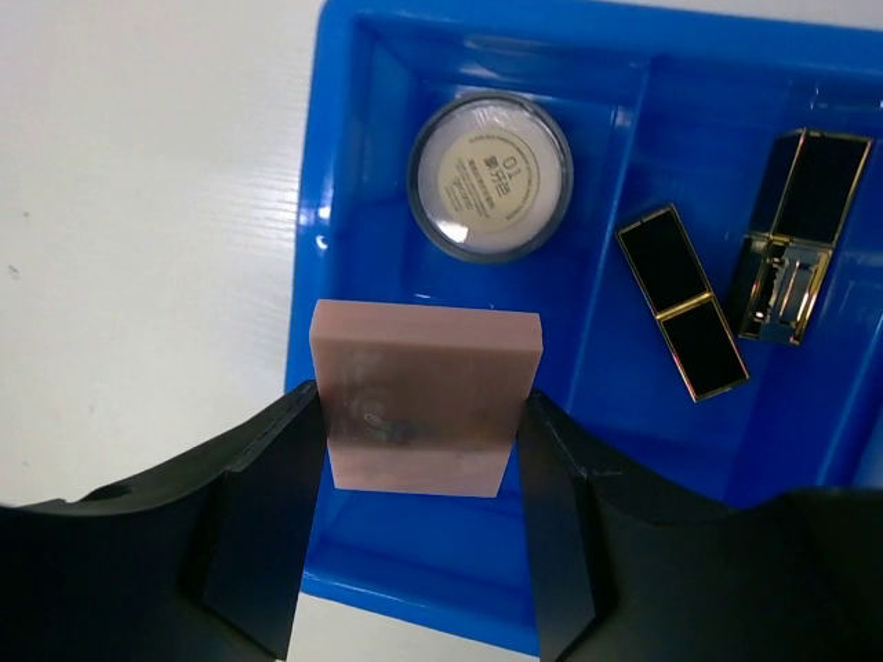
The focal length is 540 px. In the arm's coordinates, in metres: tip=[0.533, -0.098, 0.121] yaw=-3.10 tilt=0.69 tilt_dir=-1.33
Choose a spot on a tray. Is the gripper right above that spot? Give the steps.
Tray: at (309, 262)
Where the gripper would land: (419, 396)
Error right in the picture ≈ -0.037 m
Error up in the picture ≈ 0.035 m
Picture right, in the arm's axes = (cos(yaw), sin(yaw)) = (cos(-3.10), sin(-3.10)) = (-0.999, -0.042)
Picture up, in the arm's axes = (-sin(yaw), cos(yaw)) = (0.042, -0.999)
Move = error right · picture right + error up · picture up = -0.037 · (-0.999, -0.042) + 0.035 · (0.042, -0.999) = (0.038, -0.033) m
Goal = tip + move = (0.533, -0.098) + (0.038, -0.033) = (0.571, -0.131) m
Distance to move = √(0.038² + (-0.033)²) = 0.050 m
Lined up (within 0.02 m)? 0.050 ≥ 0.02, so no
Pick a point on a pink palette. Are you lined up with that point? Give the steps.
Pink palette: at (424, 379)
Where the gripper would land: (419, 396)
Error right in the picture ≈ 0.005 m
Error up in the picture ≈ 0.010 m
Picture right, in the arm's axes = (cos(yaw), sin(yaw)) = (cos(-3.10), sin(-3.10)) = (-0.999, -0.042)
Picture up, in the arm's axes = (-sin(yaw), cos(yaw)) = (0.042, -0.999)
Move = error right · picture right + error up · picture up = 0.005 · (-0.999, -0.042) + 0.010 · (0.042, -0.999) = (-0.005, -0.010) m
Goal = tip + move = (0.533, -0.098) + (-0.005, -0.010) = (0.528, -0.108) m
Distance to move = √((-0.005)² + (-0.010)²) = 0.011 m
Lined up (within 0.02 m)? 0.011 < 0.02, so yes
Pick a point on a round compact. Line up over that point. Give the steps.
Round compact: at (490, 175)
Where the gripper would land: (419, 396)
Error right in the picture ≈ 0.013 m
Error up in the picture ≈ 0.064 m
Picture right, in the arm's axes = (cos(yaw), sin(yaw)) = (cos(-3.10), sin(-3.10)) = (-0.999, -0.042)
Picture up, in the arm's axes = (-sin(yaw), cos(yaw)) = (0.042, -0.999)
Move = error right · picture right + error up · picture up = 0.013 · (-0.999, -0.042) + 0.064 · (0.042, -0.999) = (-0.010, -0.064) m
Goal = tip + move = (0.533, -0.098) + (-0.010, -0.064) = (0.523, -0.162) m
Distance to move = √((-0.010)² + (-0.064)²) = 0.065 m
Lined up already (within 0.02 m)? 0.065 ≥ 0.02, so no
